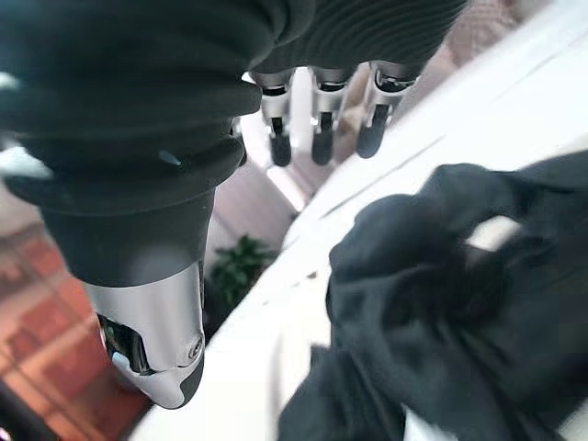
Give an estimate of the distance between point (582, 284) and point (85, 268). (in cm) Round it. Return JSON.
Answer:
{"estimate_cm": 21}
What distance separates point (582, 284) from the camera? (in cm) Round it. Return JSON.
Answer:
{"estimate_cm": 14}
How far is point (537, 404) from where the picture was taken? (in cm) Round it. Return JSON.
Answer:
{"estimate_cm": 13}
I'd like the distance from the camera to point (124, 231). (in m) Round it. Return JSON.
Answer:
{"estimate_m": 0.06}
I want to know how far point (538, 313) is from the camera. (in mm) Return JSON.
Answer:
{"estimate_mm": 146}
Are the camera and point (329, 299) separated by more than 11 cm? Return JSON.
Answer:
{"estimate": true}
